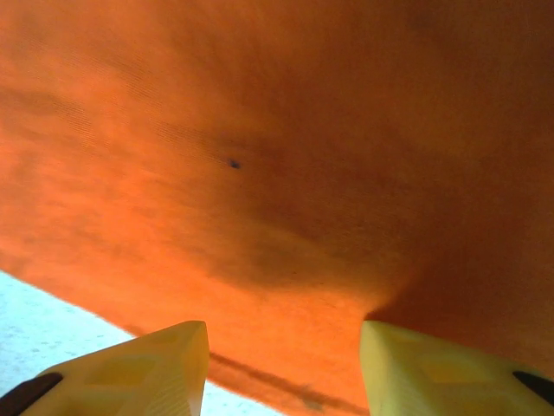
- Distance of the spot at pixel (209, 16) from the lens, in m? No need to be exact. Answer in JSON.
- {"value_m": 0.08}
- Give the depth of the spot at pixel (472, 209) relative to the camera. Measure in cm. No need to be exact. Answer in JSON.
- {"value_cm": 7}
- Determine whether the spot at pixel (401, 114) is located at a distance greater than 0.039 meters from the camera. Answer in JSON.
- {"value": true}
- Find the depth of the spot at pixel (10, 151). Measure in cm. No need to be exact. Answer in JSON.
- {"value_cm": 13}
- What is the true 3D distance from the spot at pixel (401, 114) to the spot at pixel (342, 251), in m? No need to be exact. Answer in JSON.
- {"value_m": 0.04}
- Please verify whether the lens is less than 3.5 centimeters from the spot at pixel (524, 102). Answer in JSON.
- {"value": false}
